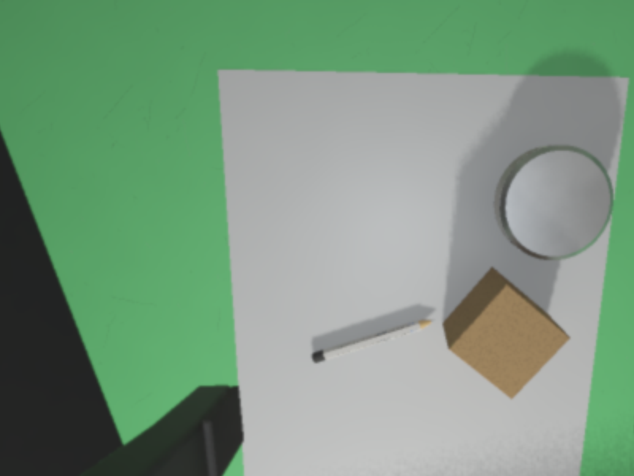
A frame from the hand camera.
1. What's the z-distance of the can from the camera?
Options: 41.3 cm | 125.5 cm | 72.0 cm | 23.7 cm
41.3 cm
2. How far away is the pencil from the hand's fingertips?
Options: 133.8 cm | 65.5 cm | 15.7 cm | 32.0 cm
32.0 cm
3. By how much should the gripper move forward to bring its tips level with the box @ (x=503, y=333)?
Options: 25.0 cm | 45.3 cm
25.0 cm
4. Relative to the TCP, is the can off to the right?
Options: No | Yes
Yes
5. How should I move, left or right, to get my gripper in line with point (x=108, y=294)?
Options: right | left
left
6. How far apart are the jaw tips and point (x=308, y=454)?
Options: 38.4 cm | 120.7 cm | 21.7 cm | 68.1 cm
38.4 cm
